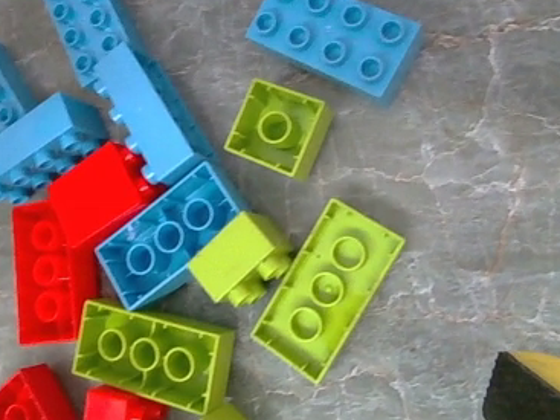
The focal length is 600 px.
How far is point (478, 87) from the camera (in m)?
0.230
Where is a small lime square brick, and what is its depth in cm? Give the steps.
Location: (276, 127)
Edges: (240, 111), (323, 146)
Size in pixels = sqrt((323 - 240)**2 + (146 - 111)**2) = 90 px
Actual size ~ 3.6 cm
Distance = focal length * actual size / size in pixels = 600 * 3.6 / 90 = 24.0 cm
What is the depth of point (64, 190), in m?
0.262
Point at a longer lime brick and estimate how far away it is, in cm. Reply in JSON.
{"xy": [327, 286], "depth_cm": 23.4}
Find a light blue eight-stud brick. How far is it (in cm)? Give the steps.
Location: (333, 34)
Edges: (262, 6), (408, 65)
Size in pixels = sqrt((408 - 262)**2 + (65 - 6)**2) = 157 px
Actual size ~ 6.5 cm
Distance = focal length * actual size / size in pixels = 600 * 6.5 / 157 = 24.8 cm
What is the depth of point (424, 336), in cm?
22.3
